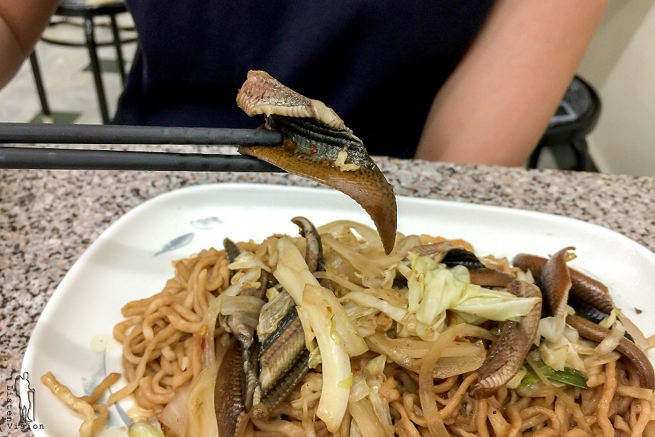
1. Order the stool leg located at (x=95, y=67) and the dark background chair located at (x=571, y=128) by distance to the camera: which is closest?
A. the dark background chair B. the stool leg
A
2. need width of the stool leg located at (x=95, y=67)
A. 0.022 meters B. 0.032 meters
A
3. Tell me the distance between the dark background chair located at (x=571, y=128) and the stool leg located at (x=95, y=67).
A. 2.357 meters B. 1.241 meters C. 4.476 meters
B
